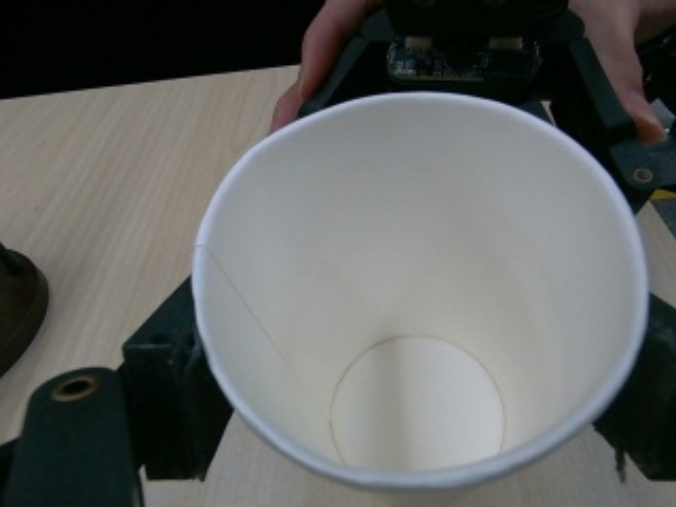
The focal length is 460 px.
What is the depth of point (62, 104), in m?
0.396
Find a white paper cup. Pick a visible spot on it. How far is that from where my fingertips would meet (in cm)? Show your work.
Where the fingertips would meet: at (402, 284), depth ≈ 11.4 cm
White paper cup: at (421, 290), depth ≈ 12.8 cm
Forward = object depth − fingertip depth = 12.8 − 11.4 = 1.4 cm
Right of the fingertips ≈ 0.7 cm
Down from the fingertips ≈ 0.3 cm
Total distance = √(forward² + right² + down²) = √(1.4² + 0.7² + 0.3²) = 1.6 cm
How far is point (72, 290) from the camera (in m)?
0.253
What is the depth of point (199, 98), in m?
0.381
